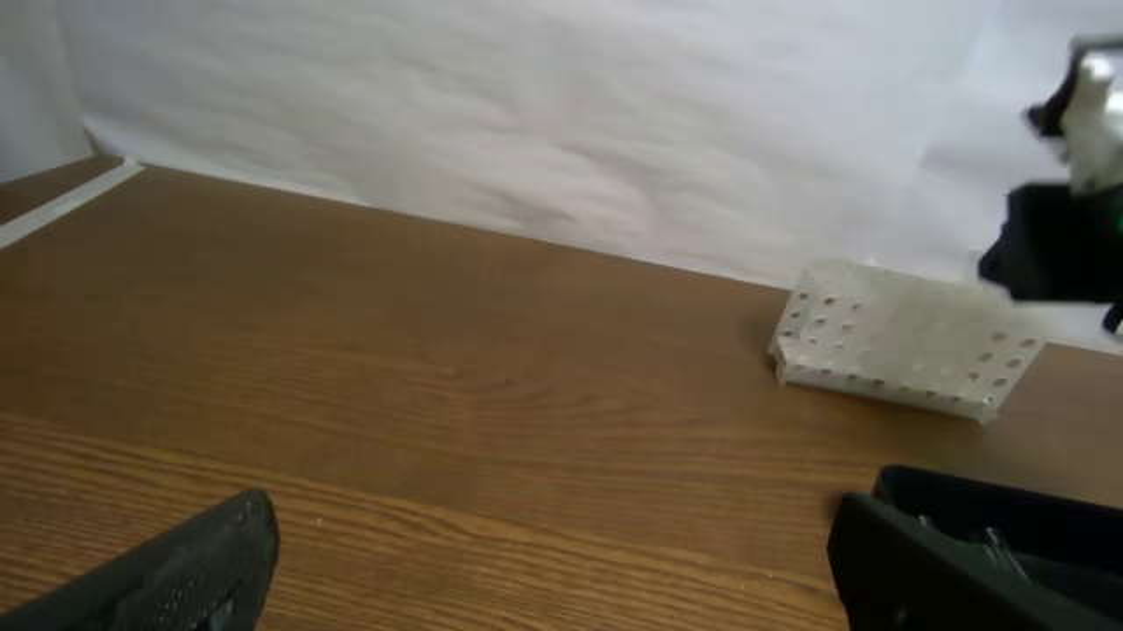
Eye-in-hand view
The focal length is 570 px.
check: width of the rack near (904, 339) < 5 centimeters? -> no
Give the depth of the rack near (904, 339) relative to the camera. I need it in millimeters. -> around 451 millimeters
